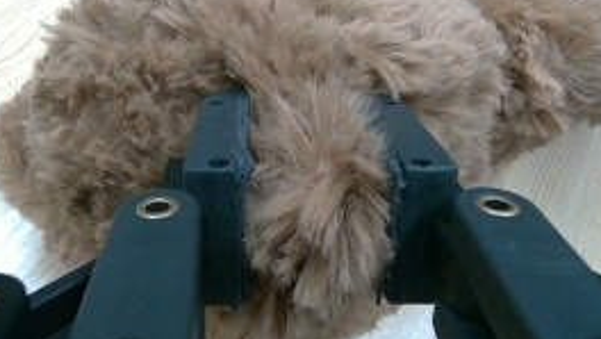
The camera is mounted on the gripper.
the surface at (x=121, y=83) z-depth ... 106 millimetres
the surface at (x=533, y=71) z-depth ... 137 millimetres
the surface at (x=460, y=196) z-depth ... 79 millimetres
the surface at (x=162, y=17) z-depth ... 108 millimetres
